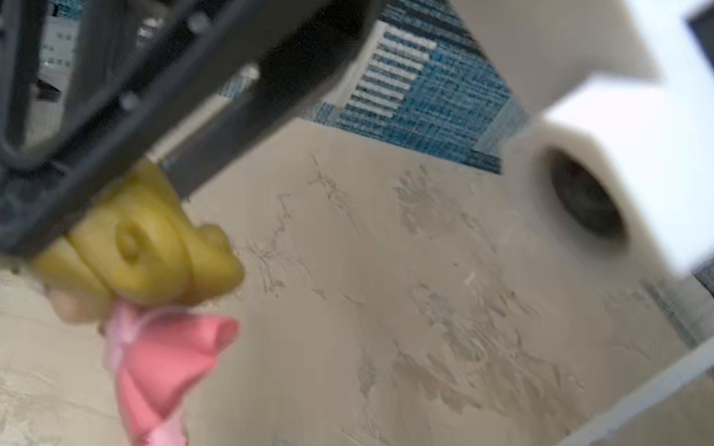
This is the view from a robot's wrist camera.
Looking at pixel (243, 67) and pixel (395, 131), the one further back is pixel (395, 131).
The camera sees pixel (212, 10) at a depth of 7.9 cm.
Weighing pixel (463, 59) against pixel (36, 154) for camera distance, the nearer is pixel (36, 154).
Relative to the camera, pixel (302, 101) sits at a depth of 13.0 cm.
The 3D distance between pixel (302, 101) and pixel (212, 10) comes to 5.2 cm.
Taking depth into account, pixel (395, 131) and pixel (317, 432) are 50.0 cm apart.
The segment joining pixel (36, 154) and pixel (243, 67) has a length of 3.5 cm.
